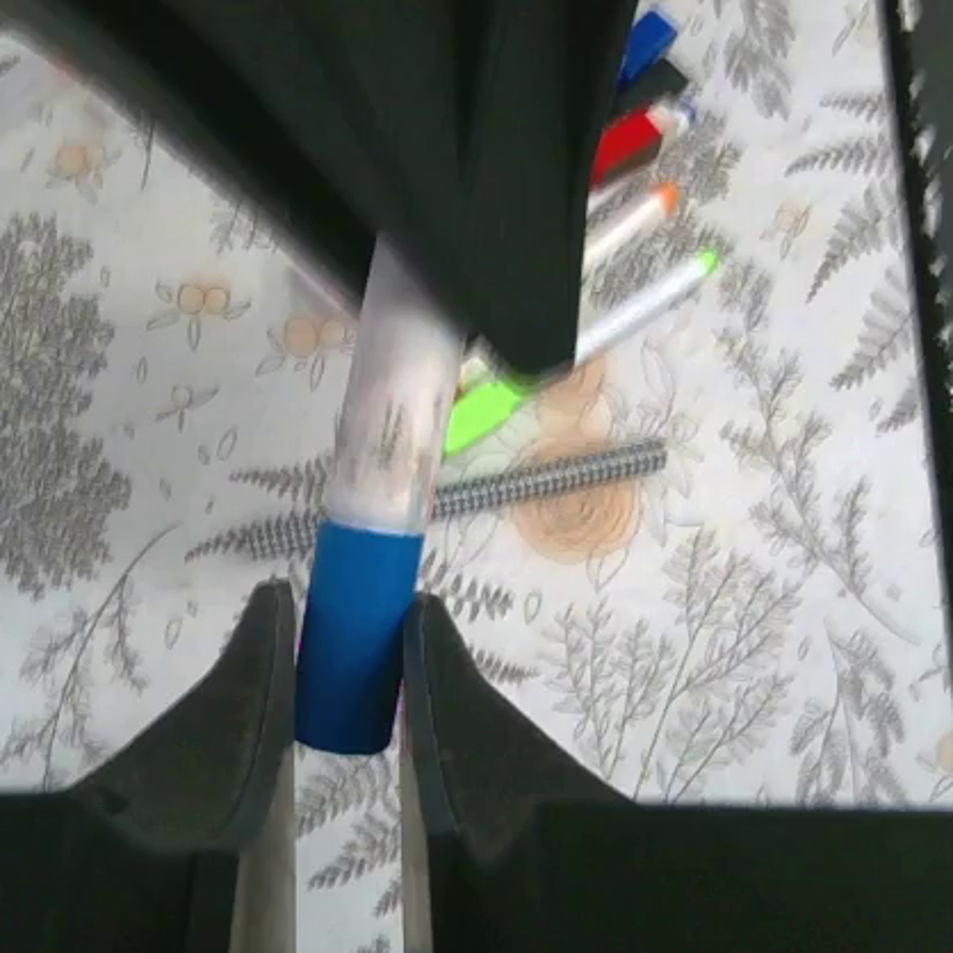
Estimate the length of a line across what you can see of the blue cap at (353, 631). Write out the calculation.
Real span ≈ 2.9 cm
Edges: (334, 750), (371, 530)
Span in the image = √((371 − 334)² + (750 − 530)²) = 223 px
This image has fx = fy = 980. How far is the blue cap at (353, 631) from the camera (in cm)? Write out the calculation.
Distance = focal length × real span / span in the image = 980 × 2.9 / 223 = 12.7 cm
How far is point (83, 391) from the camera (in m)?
0.30
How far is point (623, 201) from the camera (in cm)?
31.4
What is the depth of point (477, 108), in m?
0.11
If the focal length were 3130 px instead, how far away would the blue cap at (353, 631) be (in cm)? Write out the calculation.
Distance = focal length × real span / span in the image = 3130 × 2.9 / 223 = 40.7 cm
